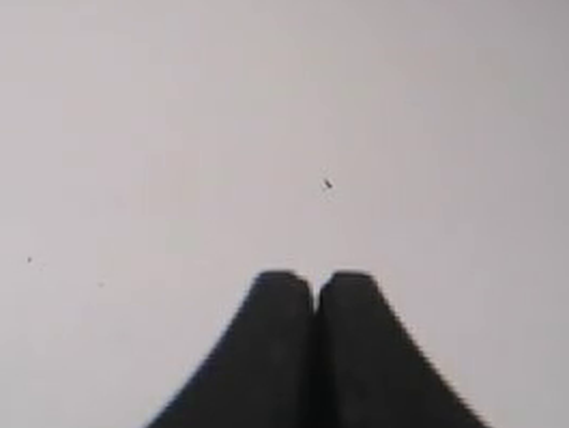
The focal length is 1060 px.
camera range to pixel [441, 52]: 51.0cm
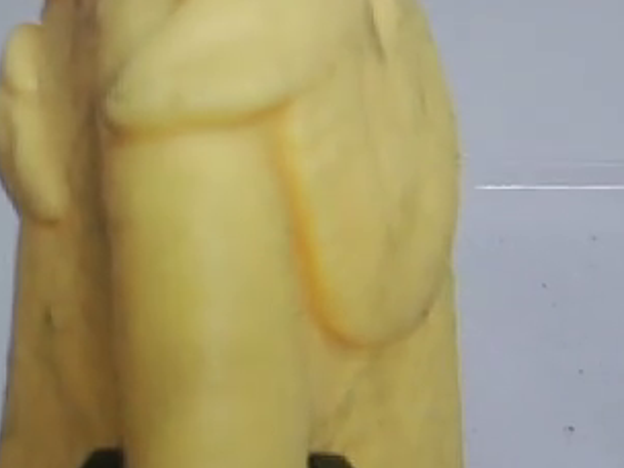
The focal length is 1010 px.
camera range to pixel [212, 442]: 10.0cm
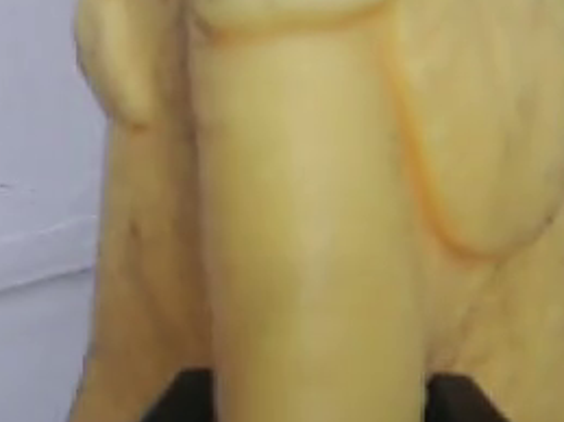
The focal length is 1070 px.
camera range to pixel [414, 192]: 11.6cm
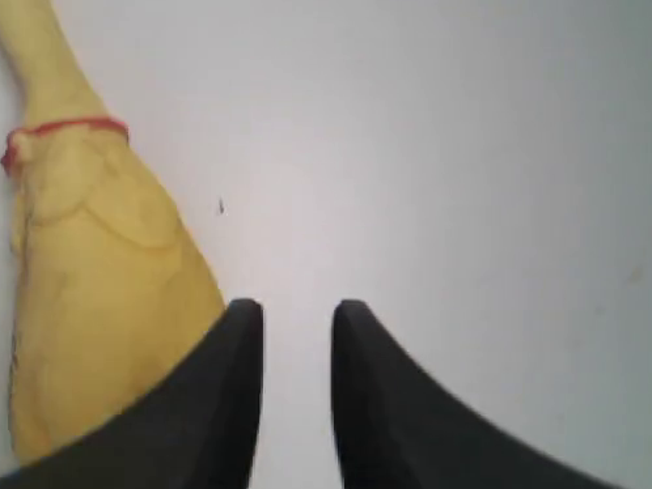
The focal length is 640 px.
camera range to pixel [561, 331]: 34.2cm
